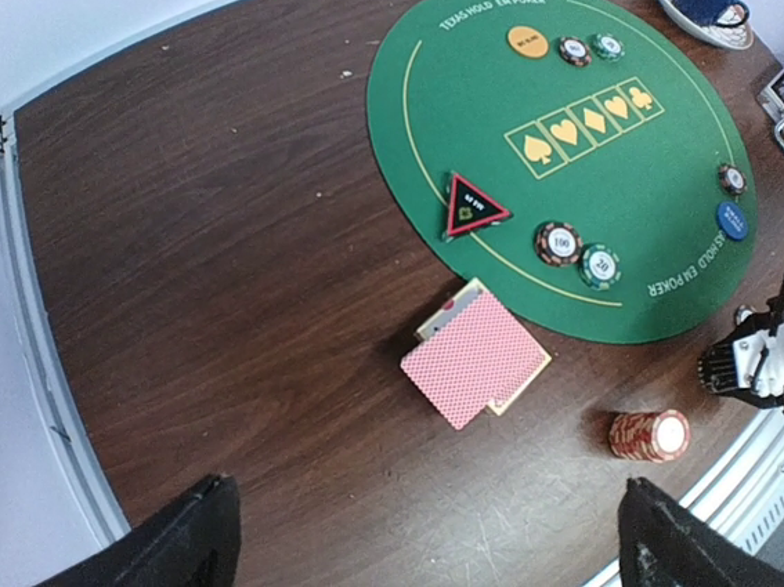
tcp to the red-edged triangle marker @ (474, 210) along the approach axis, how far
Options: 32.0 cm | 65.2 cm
32.0 cm
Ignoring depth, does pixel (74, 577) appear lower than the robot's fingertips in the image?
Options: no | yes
yes
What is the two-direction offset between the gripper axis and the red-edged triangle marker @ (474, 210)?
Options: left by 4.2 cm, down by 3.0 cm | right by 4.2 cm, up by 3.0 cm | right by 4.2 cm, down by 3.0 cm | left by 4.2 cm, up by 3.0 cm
right by 4.2 cm, down by 3.0 cm
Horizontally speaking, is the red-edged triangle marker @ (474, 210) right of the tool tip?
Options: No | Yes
Yes
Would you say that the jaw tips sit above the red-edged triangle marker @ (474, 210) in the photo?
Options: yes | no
no
